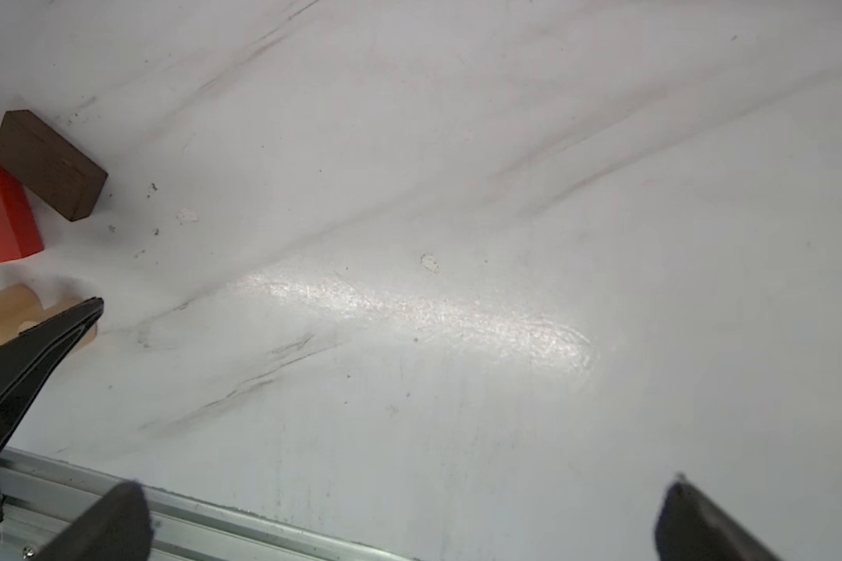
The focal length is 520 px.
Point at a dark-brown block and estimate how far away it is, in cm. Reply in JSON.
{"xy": [36, 155], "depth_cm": 28.9}
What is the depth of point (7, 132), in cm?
29.0
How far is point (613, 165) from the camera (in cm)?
23.8
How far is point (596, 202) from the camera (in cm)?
24.4
